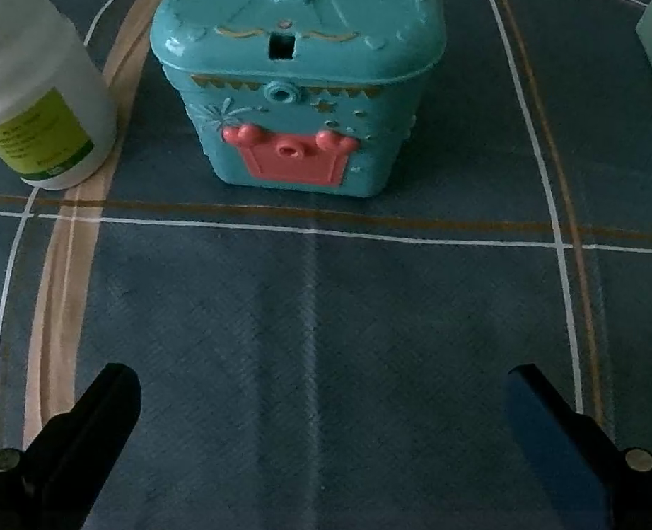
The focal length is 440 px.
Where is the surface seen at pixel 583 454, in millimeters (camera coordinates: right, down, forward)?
(50, 37, 68)

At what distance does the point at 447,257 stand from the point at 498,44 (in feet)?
0.431

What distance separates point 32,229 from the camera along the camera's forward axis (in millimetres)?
162

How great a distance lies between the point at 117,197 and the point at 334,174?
0.093 meters

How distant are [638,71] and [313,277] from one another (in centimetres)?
24.1

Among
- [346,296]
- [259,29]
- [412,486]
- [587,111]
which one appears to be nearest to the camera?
[259,29]

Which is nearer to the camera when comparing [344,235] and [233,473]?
[233,473]

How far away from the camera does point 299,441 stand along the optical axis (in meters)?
0.137

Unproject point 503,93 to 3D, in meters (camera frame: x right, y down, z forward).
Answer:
(0.087, -0.083, 0.188)

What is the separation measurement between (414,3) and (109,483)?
181mm

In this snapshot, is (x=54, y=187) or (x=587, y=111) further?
(x=587, y=111)

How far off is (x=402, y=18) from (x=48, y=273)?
0.162 meters

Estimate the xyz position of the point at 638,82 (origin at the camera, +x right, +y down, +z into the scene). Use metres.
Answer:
(0.193, -0.109, 0.198)

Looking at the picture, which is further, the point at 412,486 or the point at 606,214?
the point at 606,214

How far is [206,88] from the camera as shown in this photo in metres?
0.107

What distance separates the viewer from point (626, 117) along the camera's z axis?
0.187 m

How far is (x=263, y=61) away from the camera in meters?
0.095

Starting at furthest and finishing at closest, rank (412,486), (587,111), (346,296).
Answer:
(587,111)
(346,296)
(412,486)

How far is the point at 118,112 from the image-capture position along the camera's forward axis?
184 mm

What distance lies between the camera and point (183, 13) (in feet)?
0.314

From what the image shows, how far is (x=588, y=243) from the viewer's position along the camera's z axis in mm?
162

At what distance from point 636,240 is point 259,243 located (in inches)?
6.62

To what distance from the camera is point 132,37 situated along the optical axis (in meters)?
0.200
